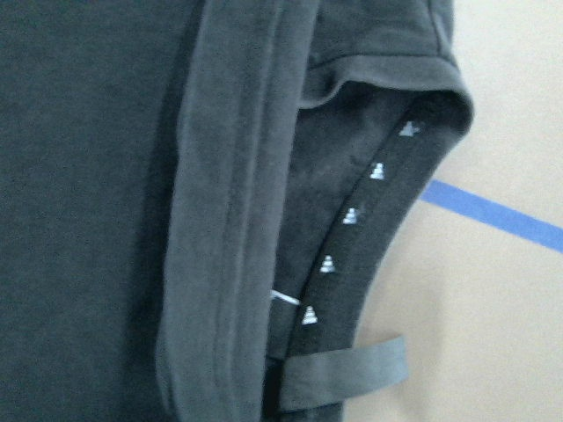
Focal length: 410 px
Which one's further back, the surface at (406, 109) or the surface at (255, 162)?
The surface at (406, 109)
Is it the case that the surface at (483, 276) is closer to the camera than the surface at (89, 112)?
Nope
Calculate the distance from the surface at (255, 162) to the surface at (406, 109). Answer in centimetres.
~6.6 centimetres
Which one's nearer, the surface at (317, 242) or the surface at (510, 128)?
The surface at (317, 242)
